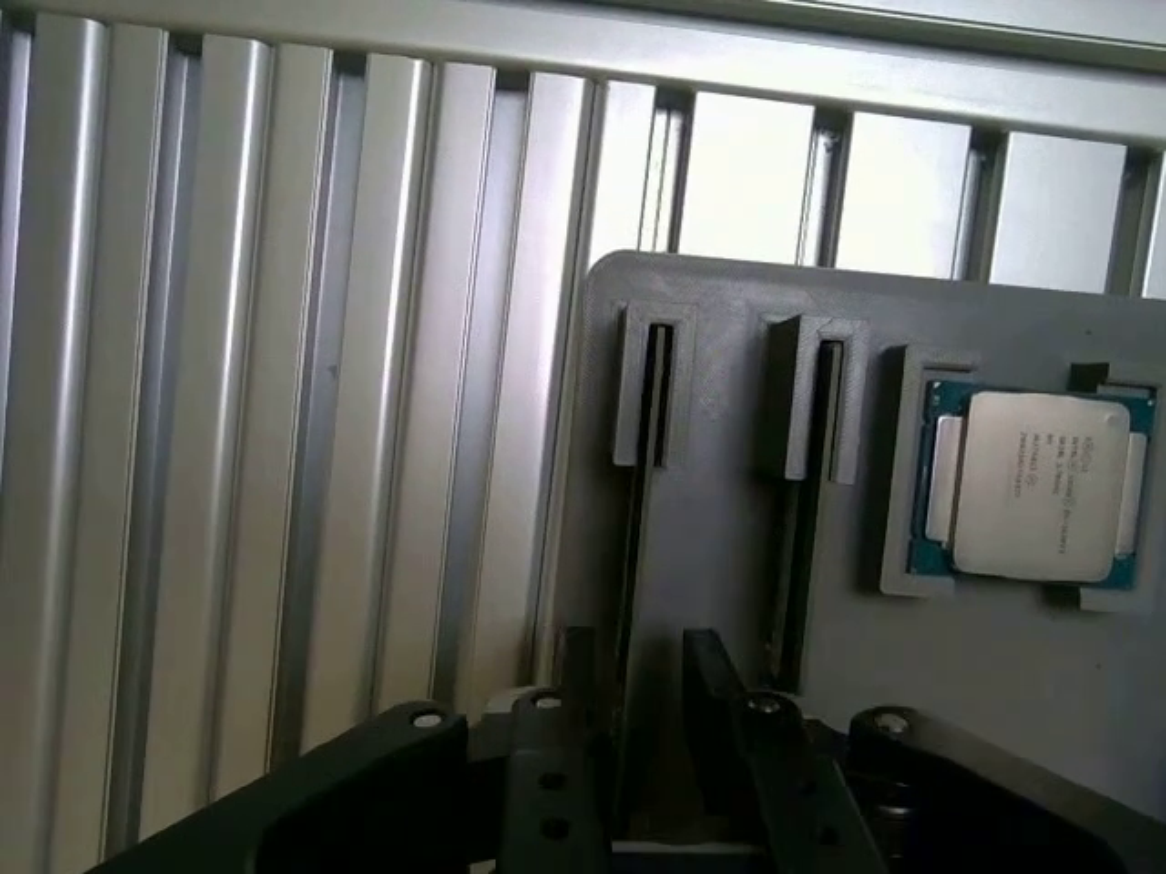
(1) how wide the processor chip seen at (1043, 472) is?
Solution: 1.5 inches
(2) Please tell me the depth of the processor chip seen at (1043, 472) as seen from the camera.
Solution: 6.3 inches
